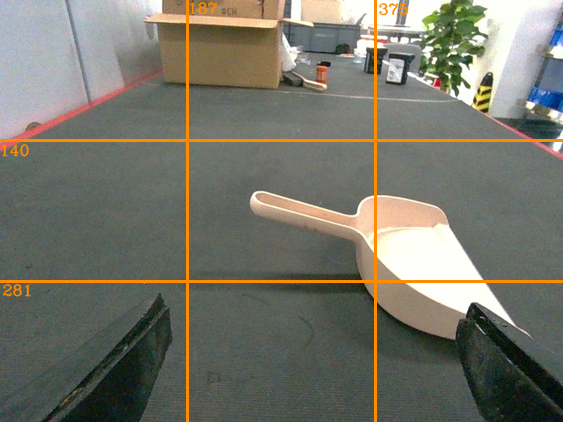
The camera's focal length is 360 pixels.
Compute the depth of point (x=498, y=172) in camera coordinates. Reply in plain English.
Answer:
Estimated at 31.0 inches.
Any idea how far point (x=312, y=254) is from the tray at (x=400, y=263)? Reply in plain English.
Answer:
roughly 4.5 inches
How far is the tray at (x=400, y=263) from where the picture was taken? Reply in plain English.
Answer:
17.9 inches or so.
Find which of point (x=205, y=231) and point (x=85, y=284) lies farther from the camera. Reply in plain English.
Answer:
Point (x=205, y=231) is farther.
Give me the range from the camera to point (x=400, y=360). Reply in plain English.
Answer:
Roughly 13.1 inches from the viewpoint.
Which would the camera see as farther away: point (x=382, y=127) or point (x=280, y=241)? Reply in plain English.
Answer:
It's point (x=382, y=127).
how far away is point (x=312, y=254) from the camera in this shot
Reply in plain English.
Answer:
18.5 inches.
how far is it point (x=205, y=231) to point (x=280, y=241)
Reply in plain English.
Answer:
Just about 4.3 inches.
